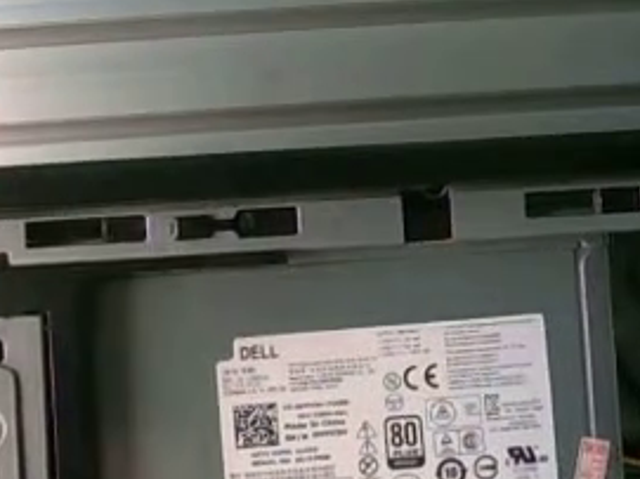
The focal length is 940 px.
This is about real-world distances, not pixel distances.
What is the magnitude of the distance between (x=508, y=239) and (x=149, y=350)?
8.6cm

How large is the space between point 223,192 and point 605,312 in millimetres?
94

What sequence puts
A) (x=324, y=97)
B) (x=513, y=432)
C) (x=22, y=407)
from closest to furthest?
(x=22, y=407) < (x=513, y=432) < (x=324, y=97)

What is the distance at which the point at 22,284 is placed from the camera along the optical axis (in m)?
0.201

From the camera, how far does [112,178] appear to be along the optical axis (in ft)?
0.664

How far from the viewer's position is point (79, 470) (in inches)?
7.90

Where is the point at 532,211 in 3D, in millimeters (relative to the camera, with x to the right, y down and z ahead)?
(47, -6, 212)

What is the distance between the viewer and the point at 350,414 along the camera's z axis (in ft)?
0.705

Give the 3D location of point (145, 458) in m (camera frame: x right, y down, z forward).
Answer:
(-0.040, 0.050, 0.210)

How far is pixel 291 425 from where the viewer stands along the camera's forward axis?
0.214m

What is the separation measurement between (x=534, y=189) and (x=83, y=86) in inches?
8.66

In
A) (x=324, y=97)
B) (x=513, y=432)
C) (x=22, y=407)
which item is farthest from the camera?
(x=324, y=97)

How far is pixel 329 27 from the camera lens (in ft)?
1.249

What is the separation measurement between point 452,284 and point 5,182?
0.103 meters

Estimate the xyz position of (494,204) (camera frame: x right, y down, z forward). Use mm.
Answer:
(39, -8, 211)

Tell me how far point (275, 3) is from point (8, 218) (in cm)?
20.6

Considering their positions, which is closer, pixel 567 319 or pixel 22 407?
pixel 22 407

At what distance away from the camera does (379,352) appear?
216 mm

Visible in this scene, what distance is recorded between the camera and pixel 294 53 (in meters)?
0.379

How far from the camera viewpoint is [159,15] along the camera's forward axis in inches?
14.80

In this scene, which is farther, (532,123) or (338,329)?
(532,123)

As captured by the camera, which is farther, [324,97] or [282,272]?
[324,97]

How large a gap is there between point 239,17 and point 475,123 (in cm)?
10.4
